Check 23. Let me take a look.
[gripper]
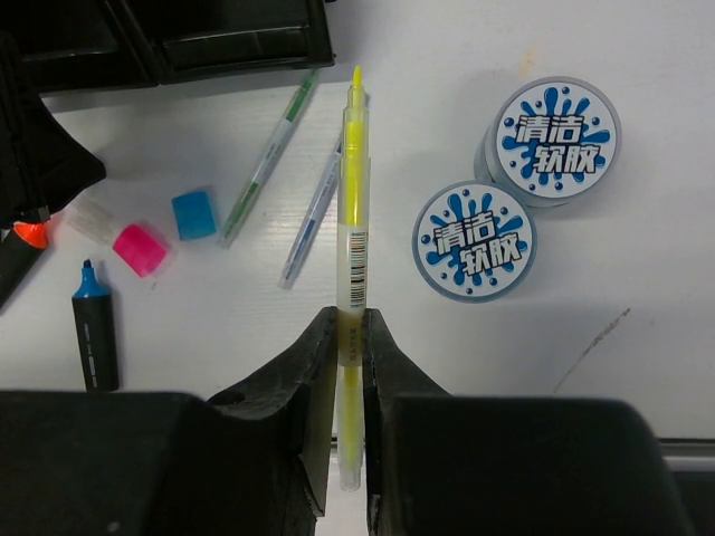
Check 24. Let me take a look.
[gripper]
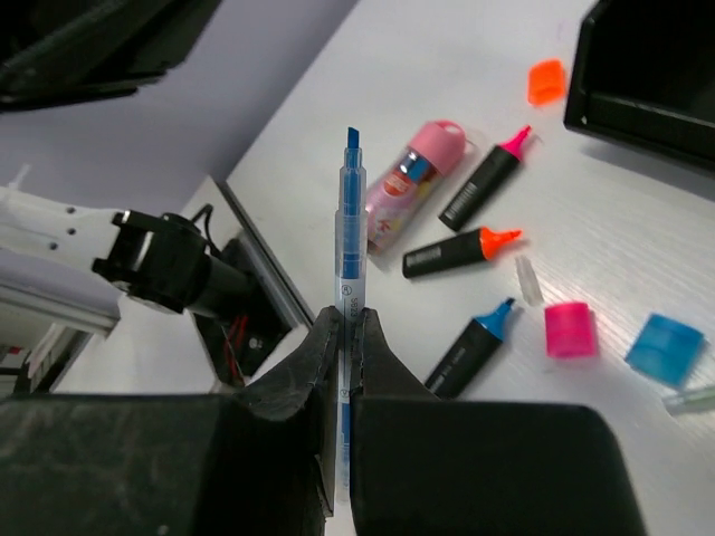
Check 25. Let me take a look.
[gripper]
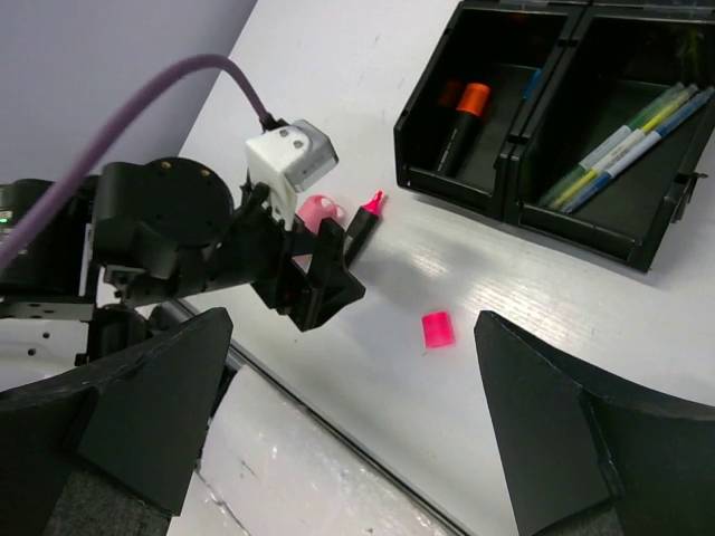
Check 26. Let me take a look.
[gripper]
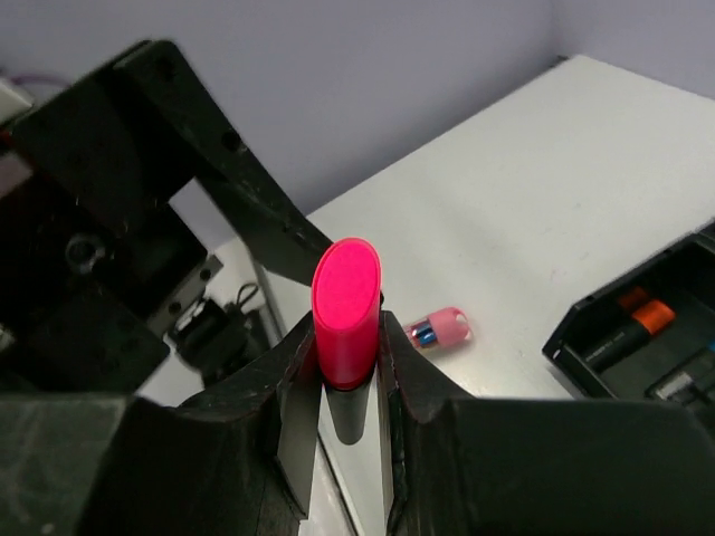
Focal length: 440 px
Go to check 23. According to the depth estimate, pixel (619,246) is 28.3 centimeters from the camera.
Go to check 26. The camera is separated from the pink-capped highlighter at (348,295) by 10.5 centimeters.
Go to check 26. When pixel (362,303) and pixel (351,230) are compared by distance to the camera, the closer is pixel (362,303).
